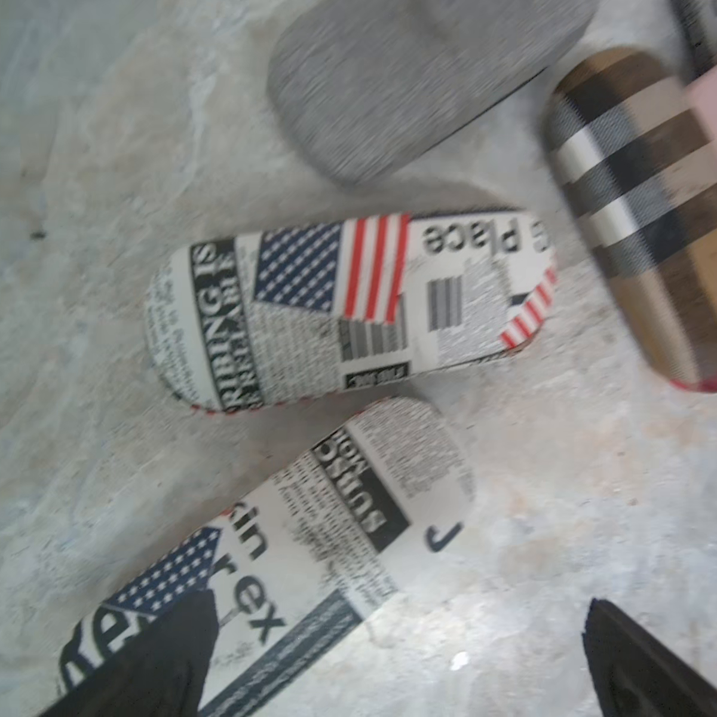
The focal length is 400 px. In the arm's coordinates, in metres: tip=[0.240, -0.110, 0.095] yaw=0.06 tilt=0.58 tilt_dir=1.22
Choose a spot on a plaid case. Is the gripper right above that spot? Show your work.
Plaid case: at (666, 227)
Going straight down, the gripper lands at: (373, 540)
Offset right in the picture ~ 0.129 m
Offset up in the picture ~ 0.114 m
Picture right, in the arm's axes = (cos(yaw), sin(yaw)) = (cos(0.06), sin(0.06)) = (0.998, 0.060)
Picture up, in the arm's axes = (-sin(yaw), cos(yaw)) = (-0.060, 0.998)
Move = offset right * picture right + offset up * picture up = 0.129 * (0.998, 0.060) + 0.114 * (-0.060, 0.998) = (0.122, 0.122) m
Goal = tip + move = (0.240, -0.110) + (0.122, 0.122) = (0.362, 0.012) m
Distance to move = sqrt(0.122**2 + 0.122**2) = 0.173 m
Lined up (within 0.02 m)? 0.173 >= 0.02, so no
